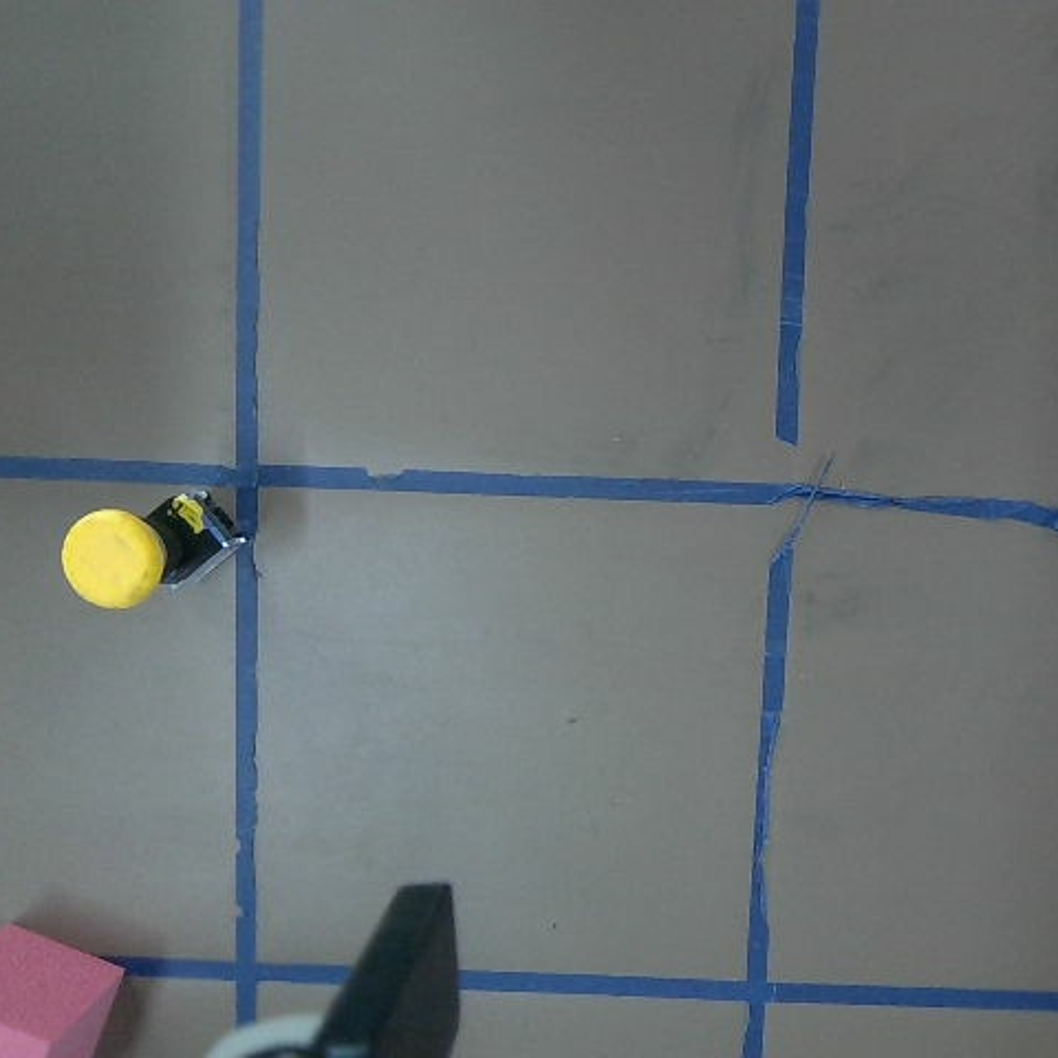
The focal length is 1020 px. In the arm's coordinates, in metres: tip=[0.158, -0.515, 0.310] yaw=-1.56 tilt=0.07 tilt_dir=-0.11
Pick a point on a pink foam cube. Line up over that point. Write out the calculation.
Pink foam cube: at (45, 992)
Where the gripper would land: (711, 633)
Error right in the picture ~ -0.301 m
Error up in the picture ~ -0.149 m
Picture right, in the arm's axes = (cos(yaw), sin(yaw)) = (cos(-1.56), sin(-1.56)) = (0.011, -1.000)
Picture up, in the arm's axes = (-sin(yaw), cos(yaw)) = (1.000, 0.011)
Move = error right * picture right + error up * picture up = -0.301 * (0.011, -1.000) + (-0.149) * (1.000, 0.011) = (-0.152, 0.299) m
New position = tip + move = (0.158, -0.515) + (-0.152, 0.299) = (0.006, -0.216) m
Distance to move = sqrt((-0.152)**2 + 0.299**2) = 0.335 m
Lined up before moving (within 0.02 m)? 0.335 >= 0.02, so no
